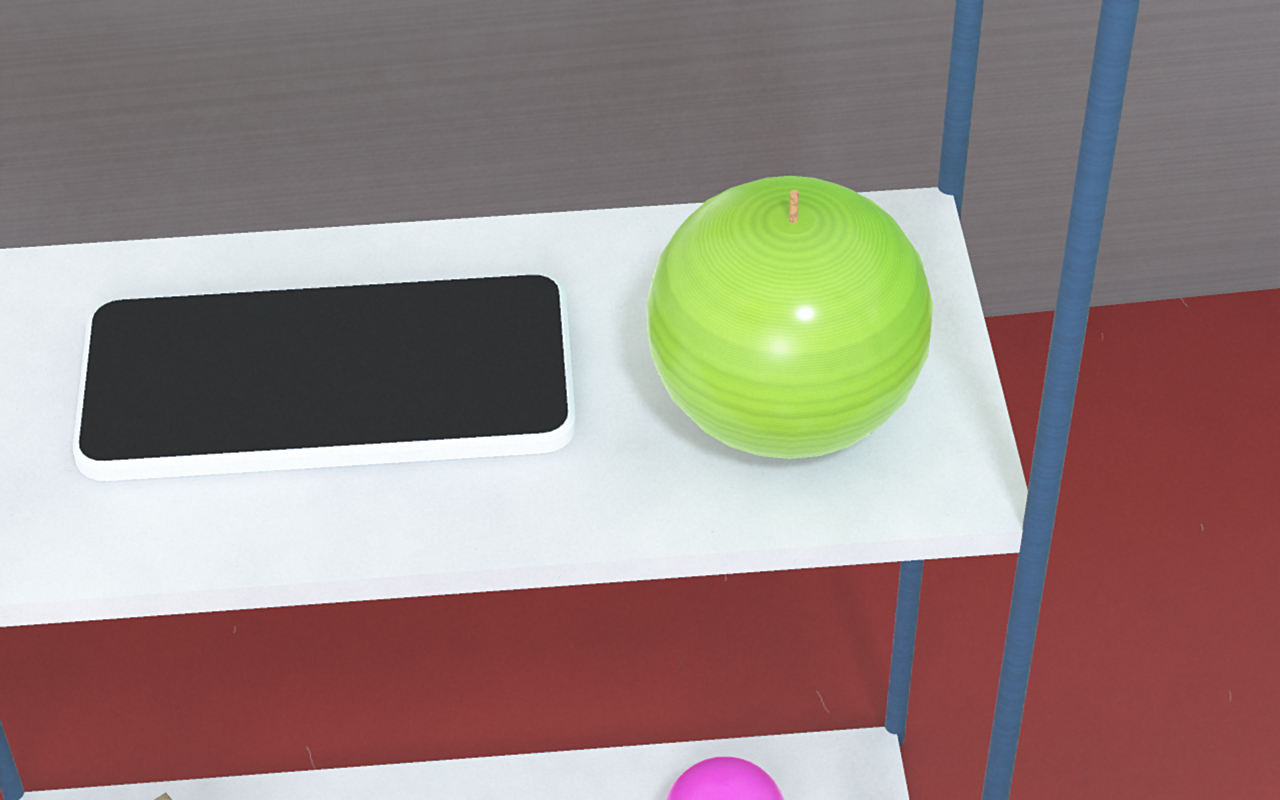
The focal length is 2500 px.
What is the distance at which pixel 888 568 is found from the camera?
112.4cm

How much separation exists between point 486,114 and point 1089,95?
0.526 m

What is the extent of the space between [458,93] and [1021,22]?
0.250 m

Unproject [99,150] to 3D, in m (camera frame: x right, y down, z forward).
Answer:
(-0.236, -0.109, 1.088)

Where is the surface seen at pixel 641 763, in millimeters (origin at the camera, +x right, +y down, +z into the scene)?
(1, 152, 1041)

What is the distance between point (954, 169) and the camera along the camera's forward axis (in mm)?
821

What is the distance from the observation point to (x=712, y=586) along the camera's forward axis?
111.8cm

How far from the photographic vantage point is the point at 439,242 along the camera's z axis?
32.14 inches

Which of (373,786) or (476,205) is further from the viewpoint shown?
(476,205)

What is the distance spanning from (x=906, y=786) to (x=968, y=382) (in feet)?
1.016

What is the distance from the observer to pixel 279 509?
0.738 metres

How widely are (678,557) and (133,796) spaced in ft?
1.306

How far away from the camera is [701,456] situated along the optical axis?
750mm

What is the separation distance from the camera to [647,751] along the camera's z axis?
1046 millimetres

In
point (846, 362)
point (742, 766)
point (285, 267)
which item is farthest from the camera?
point (742, 766)

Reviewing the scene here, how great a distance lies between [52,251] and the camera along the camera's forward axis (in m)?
0.816

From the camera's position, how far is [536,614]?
110.9 cm

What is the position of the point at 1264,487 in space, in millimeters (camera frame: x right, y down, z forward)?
(289, 40, 1154)

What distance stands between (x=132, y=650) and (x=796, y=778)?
0.299 meters

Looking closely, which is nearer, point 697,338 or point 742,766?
point 697,338

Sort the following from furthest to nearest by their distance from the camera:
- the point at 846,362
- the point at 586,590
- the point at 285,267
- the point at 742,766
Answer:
1. the point at 586,590
2. the point at 742,766
3. the point at 285,267
4. the point at 846,362

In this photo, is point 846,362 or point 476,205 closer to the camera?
point 846,362

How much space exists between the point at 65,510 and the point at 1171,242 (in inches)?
25.48
